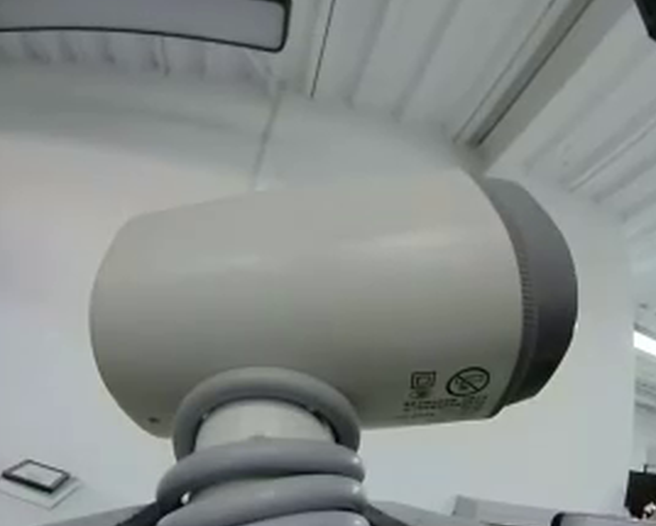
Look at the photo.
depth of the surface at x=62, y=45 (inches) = 59.5
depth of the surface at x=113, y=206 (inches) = 53.0
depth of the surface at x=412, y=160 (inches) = 69.2
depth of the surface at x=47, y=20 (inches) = 40.7
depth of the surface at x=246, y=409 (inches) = 3.7
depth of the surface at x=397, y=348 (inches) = 4.0
